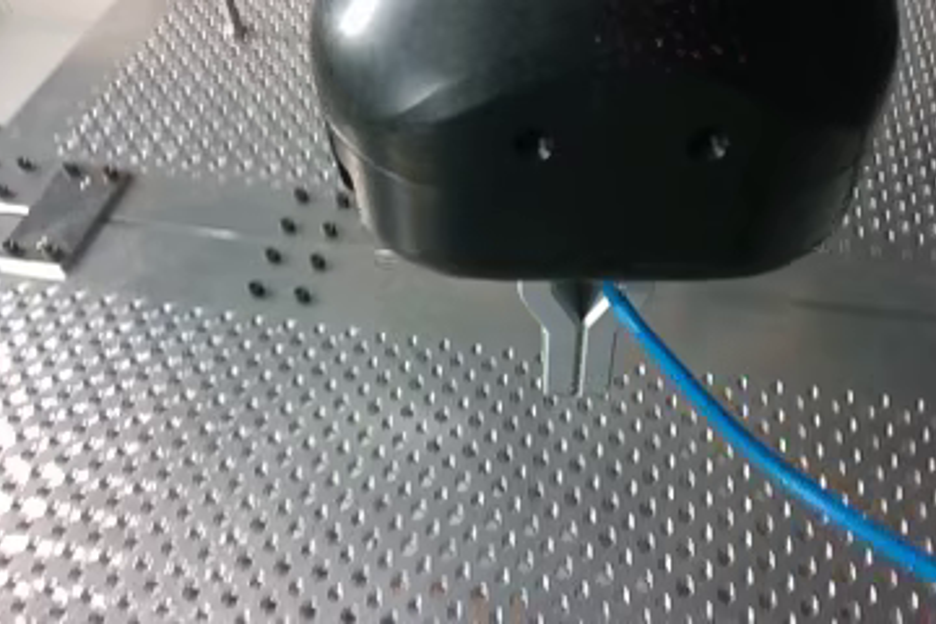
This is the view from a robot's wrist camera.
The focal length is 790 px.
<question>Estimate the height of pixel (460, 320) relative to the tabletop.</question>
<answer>0.0 cm</answer>
